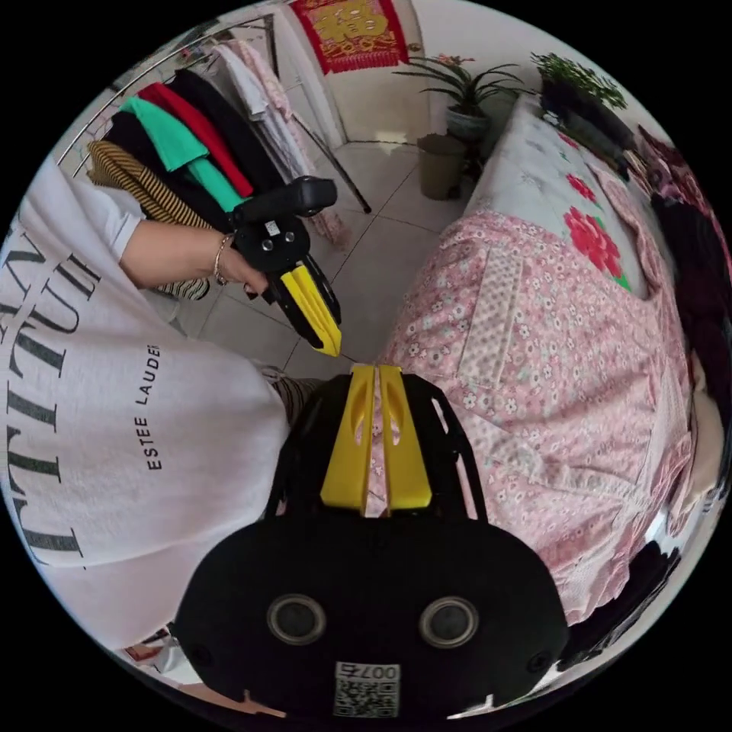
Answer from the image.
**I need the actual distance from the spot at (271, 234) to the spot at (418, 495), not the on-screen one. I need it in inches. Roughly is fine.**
They're about 9 in apart.

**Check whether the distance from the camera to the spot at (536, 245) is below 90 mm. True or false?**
False.

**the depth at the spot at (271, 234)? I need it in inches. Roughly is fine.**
I'd estimate 6 in.

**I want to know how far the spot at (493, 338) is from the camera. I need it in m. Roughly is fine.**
Looks like 0.18 m.

